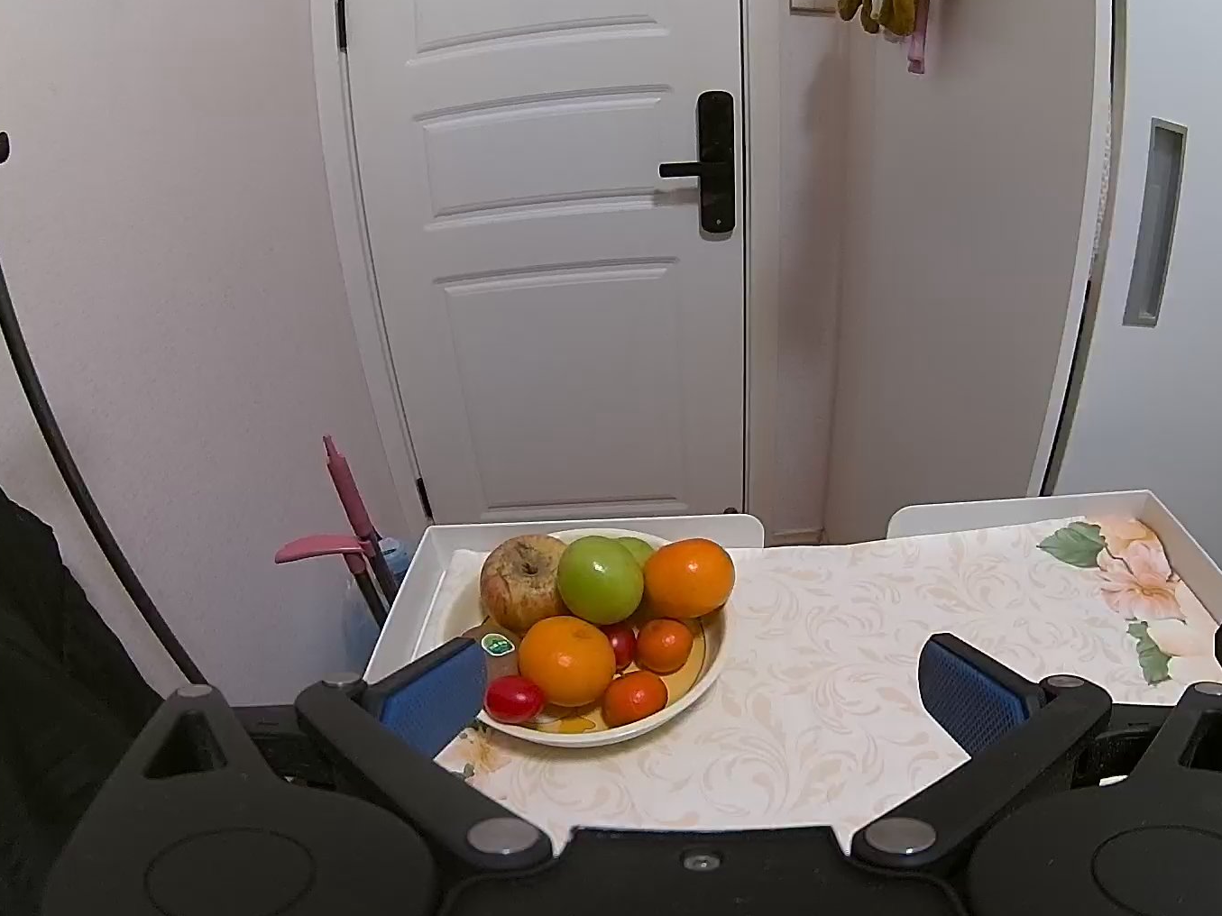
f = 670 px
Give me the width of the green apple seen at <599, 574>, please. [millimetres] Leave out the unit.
52
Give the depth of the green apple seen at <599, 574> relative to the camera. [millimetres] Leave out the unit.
398
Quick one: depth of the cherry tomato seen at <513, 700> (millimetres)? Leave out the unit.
349
